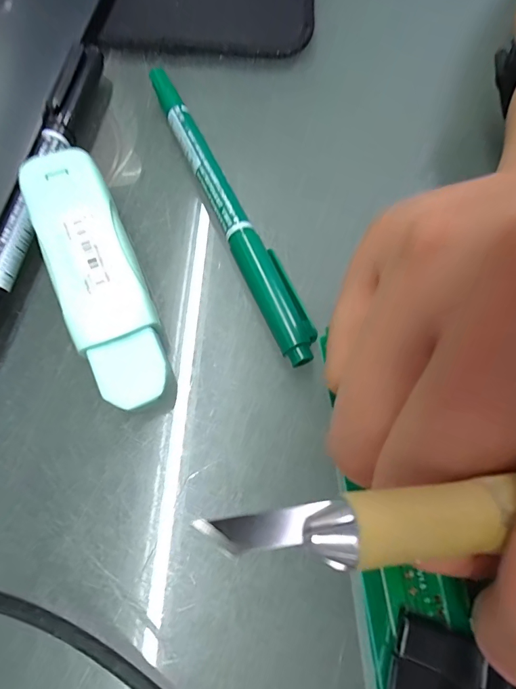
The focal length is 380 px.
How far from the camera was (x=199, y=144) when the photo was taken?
0.142 m

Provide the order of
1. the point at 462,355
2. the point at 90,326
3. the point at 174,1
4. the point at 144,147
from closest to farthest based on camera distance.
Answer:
the point at 462,355
the point at 90,326
the point at 144,147
the point at 174,1

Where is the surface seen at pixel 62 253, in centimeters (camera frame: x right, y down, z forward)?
(-5.7, -2.6, 11.0)

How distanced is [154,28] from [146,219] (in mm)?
110

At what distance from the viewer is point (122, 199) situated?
143 mm

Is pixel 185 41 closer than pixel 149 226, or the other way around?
pixel 149 226

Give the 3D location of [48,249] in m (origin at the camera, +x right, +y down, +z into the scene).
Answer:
(-0.062, -0.028, 0.111)

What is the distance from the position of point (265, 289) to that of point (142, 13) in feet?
0.549

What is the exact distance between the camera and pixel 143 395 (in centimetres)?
10.5

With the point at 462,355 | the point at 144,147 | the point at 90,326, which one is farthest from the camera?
the point at 144,147

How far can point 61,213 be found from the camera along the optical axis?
0.114m

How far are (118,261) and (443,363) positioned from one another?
0.301 feet

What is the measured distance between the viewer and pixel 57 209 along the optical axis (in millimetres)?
114

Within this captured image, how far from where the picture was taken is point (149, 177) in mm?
148

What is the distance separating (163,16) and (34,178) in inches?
5.00

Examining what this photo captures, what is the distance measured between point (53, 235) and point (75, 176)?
2.2 centimetres

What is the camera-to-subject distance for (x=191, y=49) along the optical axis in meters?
0.175

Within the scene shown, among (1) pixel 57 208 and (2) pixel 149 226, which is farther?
(2) pixel 149 226

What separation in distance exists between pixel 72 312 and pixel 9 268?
0.115ft

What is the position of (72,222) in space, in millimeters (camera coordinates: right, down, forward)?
(-56, -37, 113)

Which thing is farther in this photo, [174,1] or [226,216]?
[174,1]

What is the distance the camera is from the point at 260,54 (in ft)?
0.575

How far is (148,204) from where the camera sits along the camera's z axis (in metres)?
0.143
